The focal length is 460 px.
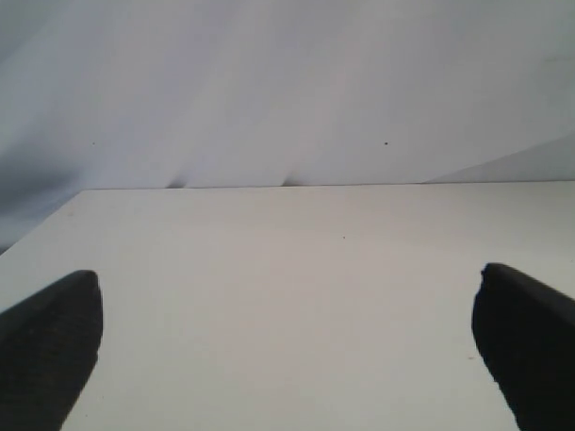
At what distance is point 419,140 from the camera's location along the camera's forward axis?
547mm

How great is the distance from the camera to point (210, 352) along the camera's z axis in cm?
42.2

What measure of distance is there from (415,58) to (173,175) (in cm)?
37.8

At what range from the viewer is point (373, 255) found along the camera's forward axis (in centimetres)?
49.1

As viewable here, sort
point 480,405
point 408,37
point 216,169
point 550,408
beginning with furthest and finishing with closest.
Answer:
point 216,169
point 408,37
point 480,405
point 550,408

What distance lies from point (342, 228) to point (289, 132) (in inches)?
5.60

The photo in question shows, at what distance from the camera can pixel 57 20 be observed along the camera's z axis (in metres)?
0.56

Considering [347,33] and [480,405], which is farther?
[347,33]

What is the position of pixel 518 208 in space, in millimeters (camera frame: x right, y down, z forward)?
(251, -8, 510)

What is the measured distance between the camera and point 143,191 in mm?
727

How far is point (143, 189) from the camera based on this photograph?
2.398 feet

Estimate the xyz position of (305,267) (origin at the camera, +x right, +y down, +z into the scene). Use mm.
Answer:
(19, 55, 494)

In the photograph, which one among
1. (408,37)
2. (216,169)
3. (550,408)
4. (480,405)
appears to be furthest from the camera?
(216,169)

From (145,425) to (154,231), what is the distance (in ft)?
0.97

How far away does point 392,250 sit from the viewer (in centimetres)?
49.1

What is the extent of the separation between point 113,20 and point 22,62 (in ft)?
0.55

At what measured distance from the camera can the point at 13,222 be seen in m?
0.84

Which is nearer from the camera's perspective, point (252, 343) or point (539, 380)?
point (539, 380)

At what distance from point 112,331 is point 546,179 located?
1.644ft

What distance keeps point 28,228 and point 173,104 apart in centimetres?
43.2

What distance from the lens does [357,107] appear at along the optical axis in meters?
0.54

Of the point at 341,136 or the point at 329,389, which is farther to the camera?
the point at 341,136

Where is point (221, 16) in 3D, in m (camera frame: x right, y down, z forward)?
(-0.073, -0.220, 0.506)
